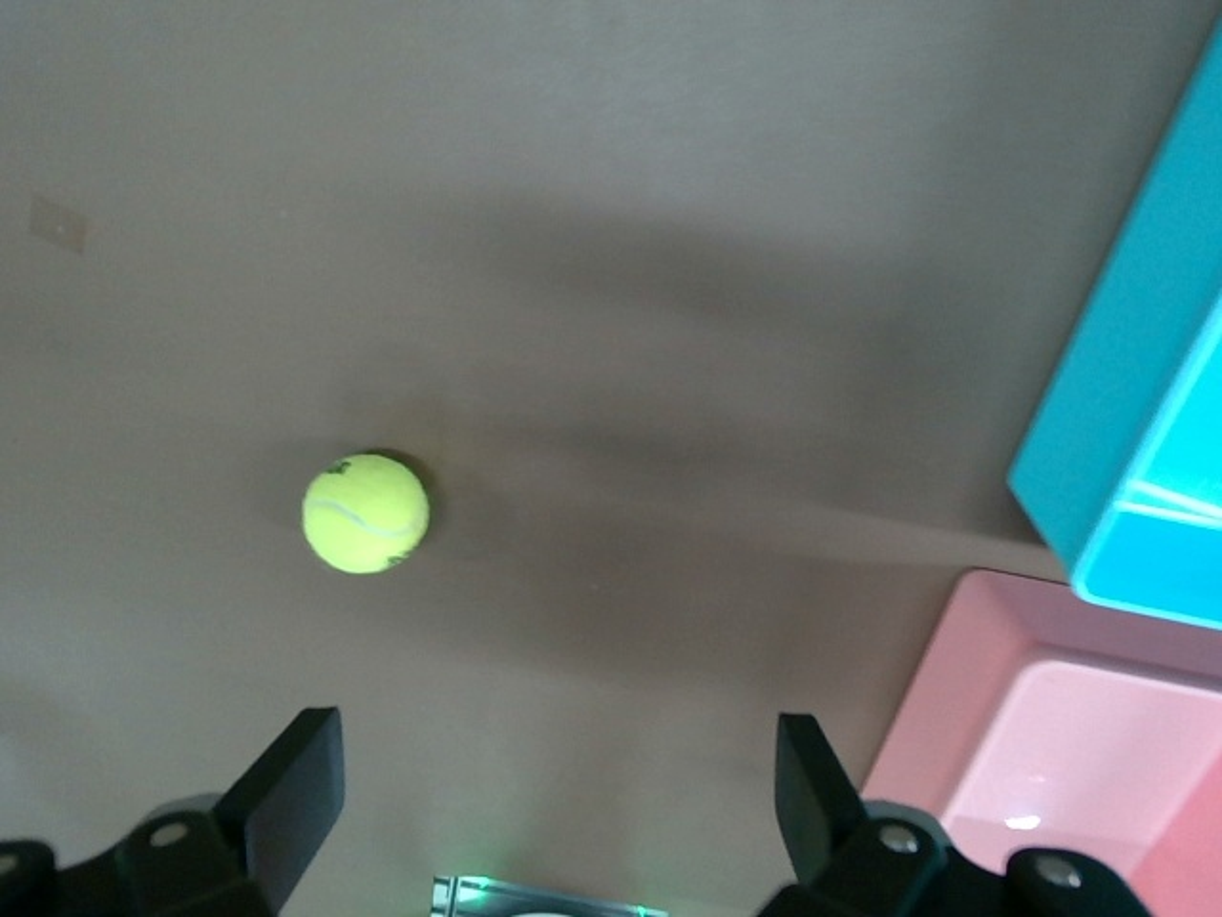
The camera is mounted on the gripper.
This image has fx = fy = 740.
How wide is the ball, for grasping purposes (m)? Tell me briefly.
Looks like 0.069 m.
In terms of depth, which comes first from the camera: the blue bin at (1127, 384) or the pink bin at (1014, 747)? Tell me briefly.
I'd say the blue bin.
